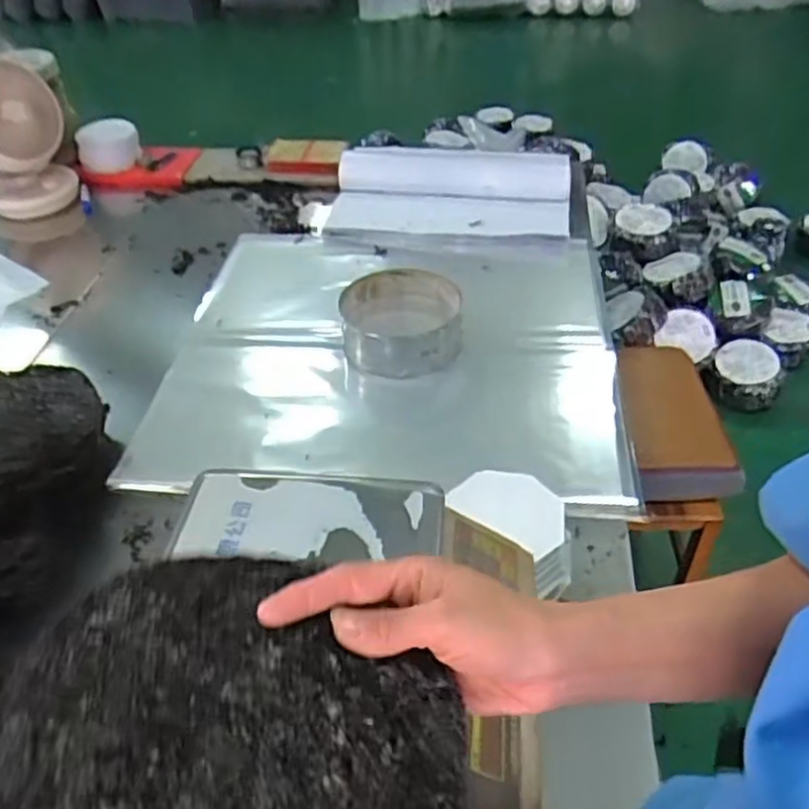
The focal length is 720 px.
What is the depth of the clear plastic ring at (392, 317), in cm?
124.0
